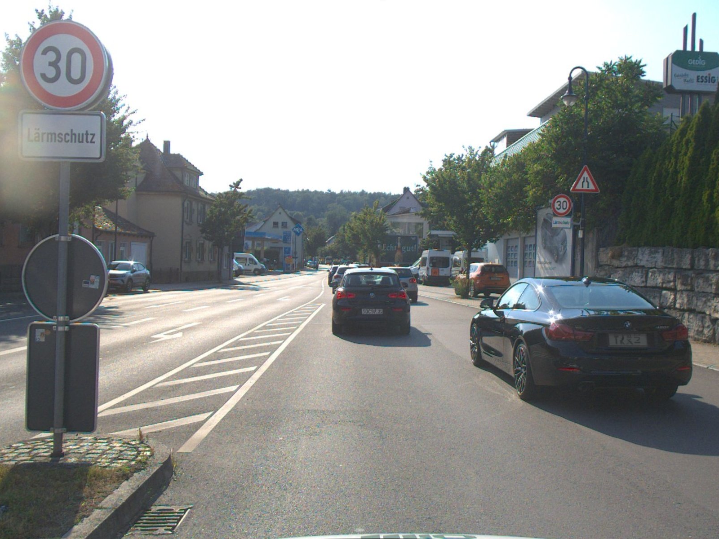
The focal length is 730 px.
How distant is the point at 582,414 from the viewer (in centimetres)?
757

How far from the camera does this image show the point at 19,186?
28500 mm

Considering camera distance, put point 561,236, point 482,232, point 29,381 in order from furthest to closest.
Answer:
1. point 482,232
2. point 561,236
3. point 29,381

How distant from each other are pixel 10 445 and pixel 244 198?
52346 millimetres

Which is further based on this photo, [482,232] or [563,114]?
[482,232]

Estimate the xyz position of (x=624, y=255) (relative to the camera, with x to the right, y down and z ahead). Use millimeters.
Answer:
(7088, -343, 19234)

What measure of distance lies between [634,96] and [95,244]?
1215 inches

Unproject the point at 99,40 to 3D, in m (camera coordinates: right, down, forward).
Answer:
(-1.85, -1.56, 5.22)

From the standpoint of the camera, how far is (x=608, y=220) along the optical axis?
20.9 meters

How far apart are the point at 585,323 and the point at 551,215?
46.0 feet

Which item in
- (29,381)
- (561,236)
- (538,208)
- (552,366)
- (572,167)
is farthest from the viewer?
(538,208)

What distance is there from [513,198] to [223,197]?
36.3 m

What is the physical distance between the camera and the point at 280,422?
7.16m

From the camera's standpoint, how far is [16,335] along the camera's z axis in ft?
52.2

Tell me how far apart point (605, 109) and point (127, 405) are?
19757 millimetres

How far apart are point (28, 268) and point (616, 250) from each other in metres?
26.9

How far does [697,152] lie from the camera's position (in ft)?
54.1

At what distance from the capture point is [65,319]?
20.3m

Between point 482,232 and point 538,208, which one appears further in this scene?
point 482,232

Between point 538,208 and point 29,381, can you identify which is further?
point 538,208

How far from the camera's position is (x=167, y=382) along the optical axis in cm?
986

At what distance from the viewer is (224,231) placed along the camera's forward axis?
57.1 m

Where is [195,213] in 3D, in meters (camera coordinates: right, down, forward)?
(-13.07, -4.24, 58.34)
